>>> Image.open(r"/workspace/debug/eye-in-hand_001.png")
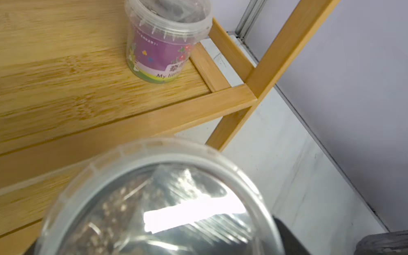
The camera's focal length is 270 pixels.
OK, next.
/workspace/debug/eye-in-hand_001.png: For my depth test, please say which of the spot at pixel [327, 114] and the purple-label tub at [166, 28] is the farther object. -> spot at pixel [327, 114]
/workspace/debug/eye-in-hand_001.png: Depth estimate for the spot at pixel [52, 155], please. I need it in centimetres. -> 17
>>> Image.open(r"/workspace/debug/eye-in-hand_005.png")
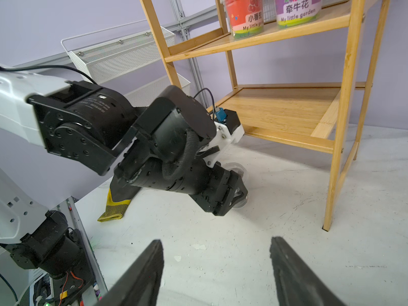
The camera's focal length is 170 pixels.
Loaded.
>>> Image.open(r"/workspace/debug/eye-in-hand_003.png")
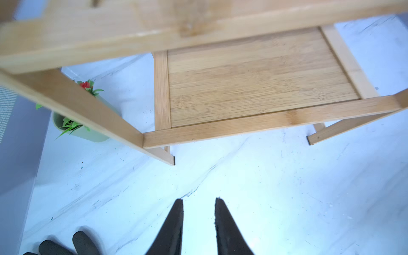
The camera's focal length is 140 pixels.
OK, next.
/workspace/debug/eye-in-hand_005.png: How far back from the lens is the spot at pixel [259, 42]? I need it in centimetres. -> 21
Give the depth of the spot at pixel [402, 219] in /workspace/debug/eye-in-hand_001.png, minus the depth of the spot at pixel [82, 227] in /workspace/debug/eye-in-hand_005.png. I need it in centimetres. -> 15
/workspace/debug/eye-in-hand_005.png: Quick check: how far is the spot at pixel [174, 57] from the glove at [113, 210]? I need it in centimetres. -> 43
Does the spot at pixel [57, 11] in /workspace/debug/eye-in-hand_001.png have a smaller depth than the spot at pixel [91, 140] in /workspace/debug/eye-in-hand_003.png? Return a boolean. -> true
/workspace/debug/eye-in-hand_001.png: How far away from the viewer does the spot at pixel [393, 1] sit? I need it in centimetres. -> 56
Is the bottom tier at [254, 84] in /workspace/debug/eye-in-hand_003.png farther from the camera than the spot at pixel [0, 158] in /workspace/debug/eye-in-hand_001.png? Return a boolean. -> true
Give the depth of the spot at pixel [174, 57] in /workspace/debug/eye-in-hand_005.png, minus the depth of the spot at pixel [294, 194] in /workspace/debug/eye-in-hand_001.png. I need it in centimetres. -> -29
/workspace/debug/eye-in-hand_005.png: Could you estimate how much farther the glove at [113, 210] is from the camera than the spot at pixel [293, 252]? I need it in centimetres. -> 45
